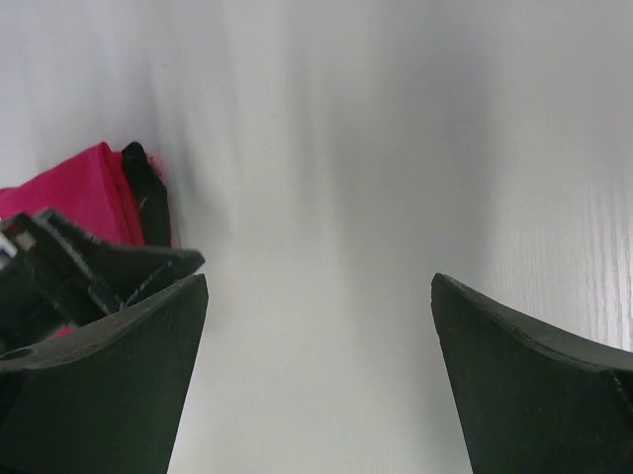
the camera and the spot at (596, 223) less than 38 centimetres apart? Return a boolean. true
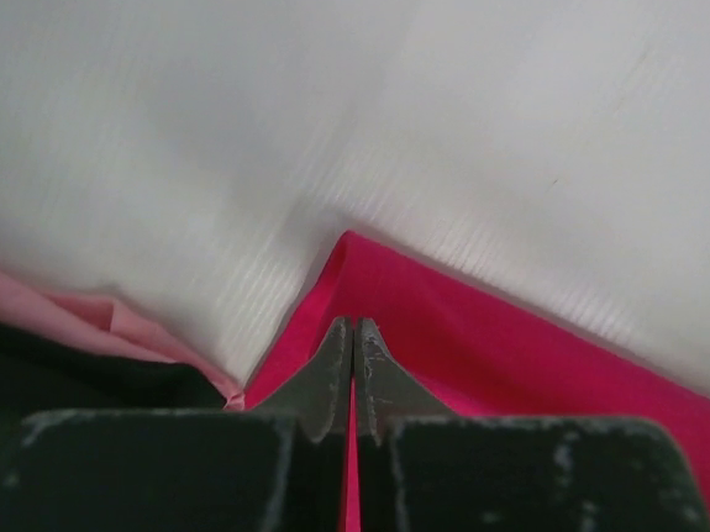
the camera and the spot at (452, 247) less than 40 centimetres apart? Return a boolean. true
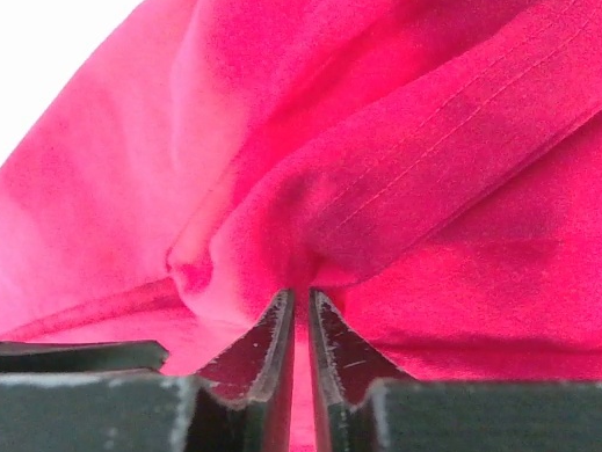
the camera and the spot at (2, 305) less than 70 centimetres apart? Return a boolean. true
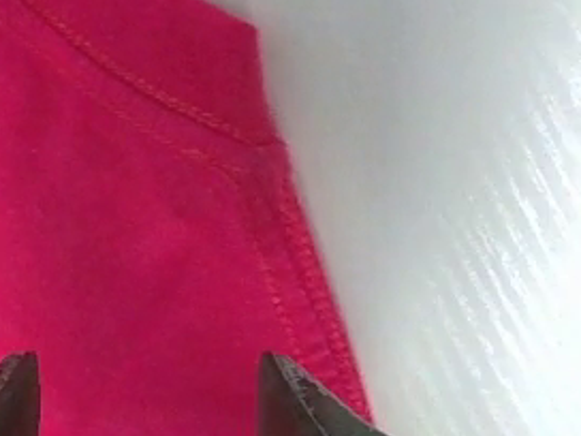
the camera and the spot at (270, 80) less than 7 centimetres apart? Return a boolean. false
